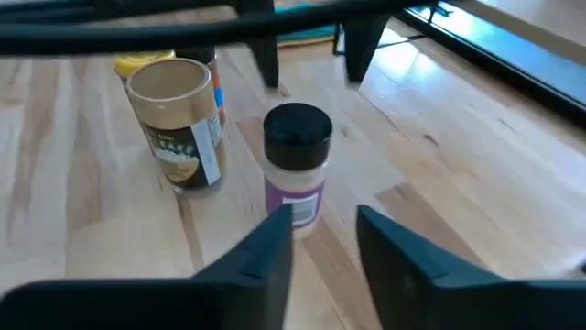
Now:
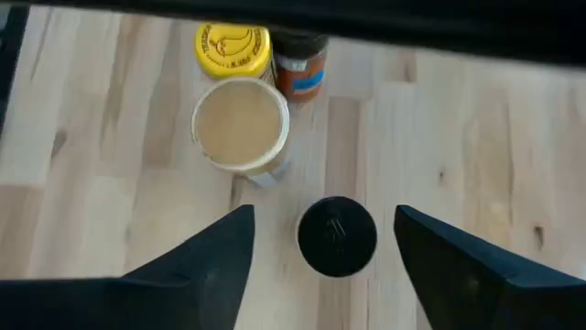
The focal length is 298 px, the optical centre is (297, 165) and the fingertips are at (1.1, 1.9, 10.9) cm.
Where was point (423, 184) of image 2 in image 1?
[337, 142]
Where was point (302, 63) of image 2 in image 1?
[204, 69]
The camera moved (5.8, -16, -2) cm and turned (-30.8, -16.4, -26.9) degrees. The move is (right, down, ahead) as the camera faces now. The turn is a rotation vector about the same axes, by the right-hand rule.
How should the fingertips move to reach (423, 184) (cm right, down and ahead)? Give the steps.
In image 1: (337, 142)
Lens distortion: small
With the camera's turn undone = (337, 142) rotated by (30.8, 16.4, 26.9) degrees = (501, 3)
Disparity in y = 3 − 184 = -181 px
Pixels from centre = 3 − 165 = -162 px
Depth = (focal length × move down − pixels from centre × move ahead) ÷ disparity = (298 × (-16) − (-162) × (-2)) ÷ (-181) = (-4768 − 324) ÷ (-181) = -5092 ÷ (-181) = 28.1 cm
Right of the camera = (x − centre x) × depth ÷ focal length = (423 − 297) × 28.1 ÷ 298 = 11.9 cm
Down from the camera = (y − centre y) × depth ÷ focal length = (184 − 165) × 28.1 ÷ 298 = 1.8 cm
From the fingertips = (right, down, depth) − fingertips = (11.9, 1.8, 28.1) − (1.1, 1.9, 10.9) = (10.8, -0.1, 17.2) cm
Between the fingers? no
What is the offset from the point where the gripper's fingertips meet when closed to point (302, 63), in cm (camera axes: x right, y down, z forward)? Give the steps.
In image 1: (204, 69)
Lens distortion: small
With the camera's turn undone = (204, 69) rotated by (30.8, 16.4, 26.9) degrees = (394, -190)
Disparity in y = -190 − 63 = -253 px
Pixels from centre = -190 − 165 = -355 px
Depth = (focal length × move down − pixels from centre × move ahead) ÷ disparity = (298 × (-16) − (-355) × (-2)) ÷ (-253) = (-4768 − 710) ÷ (-253) = -5478 ÷ (-253) = 21.7 cm
Right of the camera = (x − centre x) × depth ÷ focal length = (302 − 297) × 21.7 ÷ 298 = 0.4 cm
Down from the camera = (y − centre y) × depth ÷ focal length = (63 − 165) × 21.7 ÷ 298 = -7.4 cm
From the fingertips = (right, down, depth) − fingertips = (0.4, -7.4, 21.7) − (1.1, 1.9, 10.9) = (-0.7, -9.3, 10.8) cm
Between the fingers? no
